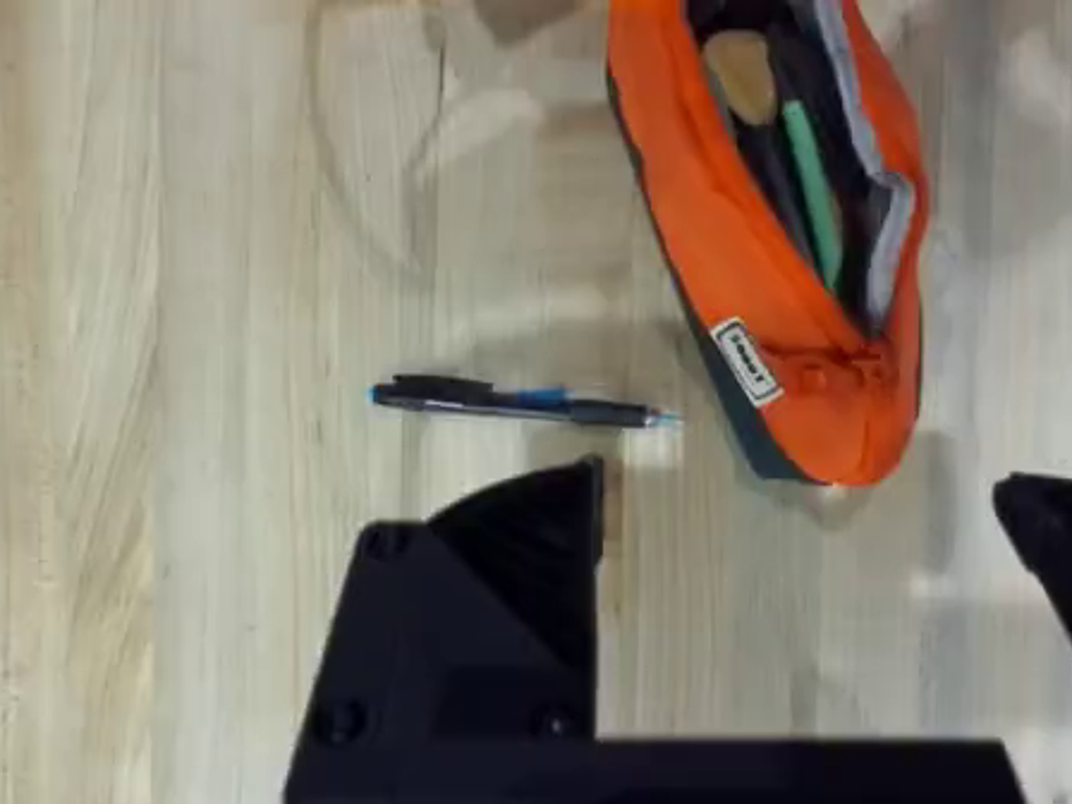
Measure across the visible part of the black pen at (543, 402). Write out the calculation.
Actual span ≈ 13.7 cm
Opposite edges: (372, 389), (667, 412)
Apparent span = √((667 − 372)² + (412 − 389)²) = 296 px
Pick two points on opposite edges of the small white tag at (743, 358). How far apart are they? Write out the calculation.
Actual span ≈ 3.6 cm
Opposite edges: (723, 324), (769, 400)
Apparent span = √((769 − 723)² + (400 − 324)²) = 89 px
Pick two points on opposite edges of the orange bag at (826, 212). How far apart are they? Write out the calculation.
Actual span ≈ 10.4 cm
Opposite edges: (671, 266), (925, 179)
Apparent span = √((925 − 671)² + (266 − 179)²) = 268 px
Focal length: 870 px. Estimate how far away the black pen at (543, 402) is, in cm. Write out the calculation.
Distance = focal length × actual span ÷ apparent span = 870 × 13.7 ÷ 296 = 40.3 cm
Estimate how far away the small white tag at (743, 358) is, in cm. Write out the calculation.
Distance = focal length × actual span ÷ apparent span = 870 × 3.6 ÷ 89 = 35.2 cm
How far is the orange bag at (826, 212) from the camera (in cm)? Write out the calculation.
Distance = focal length × actual span ÷ apparent span = 870 × 10.4 ÷ 268 = 33.8 cm
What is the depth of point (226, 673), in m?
0.424
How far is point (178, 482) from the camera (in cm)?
42.3
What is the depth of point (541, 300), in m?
0.405
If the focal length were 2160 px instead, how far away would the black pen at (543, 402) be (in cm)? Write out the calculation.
Distance = focal length × actual span ÷ apparent span = 2160 × 13.7 ÷ 296 = 100.0 cm
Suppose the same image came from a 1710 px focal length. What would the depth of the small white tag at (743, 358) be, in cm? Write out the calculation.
Distance = focal length × actual span ÷ apparent span = 1710 × 3.6 ÷ 89 = 69.2 cm
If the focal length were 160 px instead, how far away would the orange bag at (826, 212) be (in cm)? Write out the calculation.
Distance = focal length × actual span ÷ apparent span = 160 × 10.4 ÷ 268 = 6.2 cm
